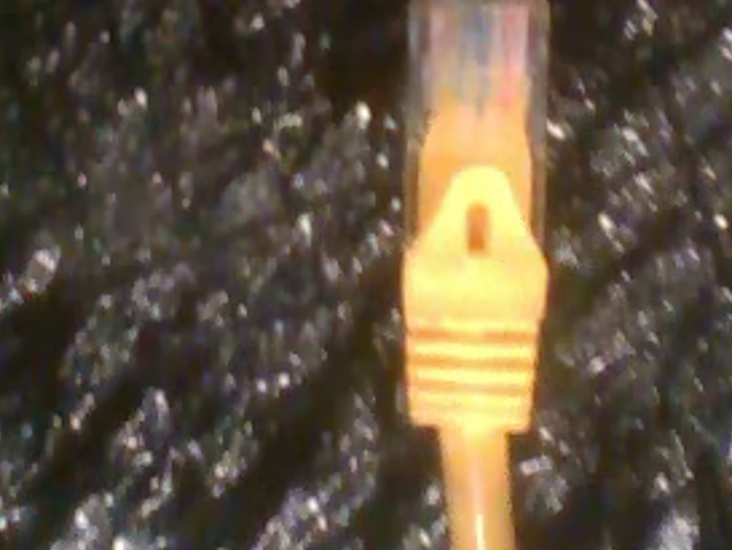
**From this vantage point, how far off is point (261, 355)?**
0.157 metres.

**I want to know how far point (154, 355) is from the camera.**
0.155 metres.

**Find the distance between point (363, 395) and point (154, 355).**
0.021 metres.

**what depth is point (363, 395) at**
0.160 metres.

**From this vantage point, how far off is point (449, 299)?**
0.135 metres.

